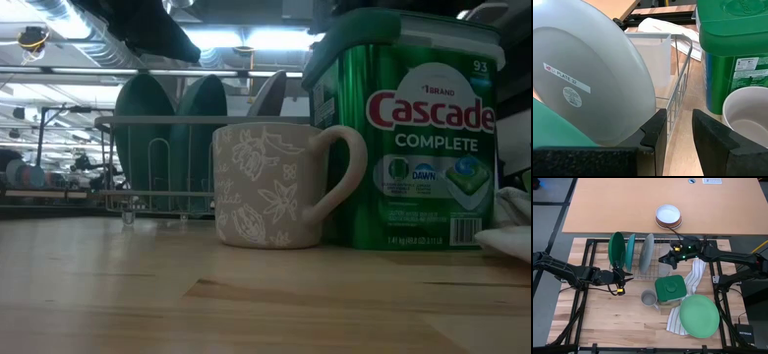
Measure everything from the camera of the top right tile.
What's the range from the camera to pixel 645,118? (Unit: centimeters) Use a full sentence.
From where the picture was taken, pixel 645,118 is about 16.2 cm away.
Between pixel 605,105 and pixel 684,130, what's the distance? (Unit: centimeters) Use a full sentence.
Pixel 605,105 and pixel 684,130 sit about 20.0 cm from each other.
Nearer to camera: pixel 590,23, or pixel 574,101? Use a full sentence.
Measured from the camera, the closer of pixel 590,23 and pixel 574,101 is pixel 590,23.
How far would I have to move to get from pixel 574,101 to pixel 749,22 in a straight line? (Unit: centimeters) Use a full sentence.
From pixel 574,101 to pixel 749,22 it is 24.1 cm.
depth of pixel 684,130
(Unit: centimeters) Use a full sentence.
From where the picture was taken, pixel 684,130 is about 32.1 cm away.
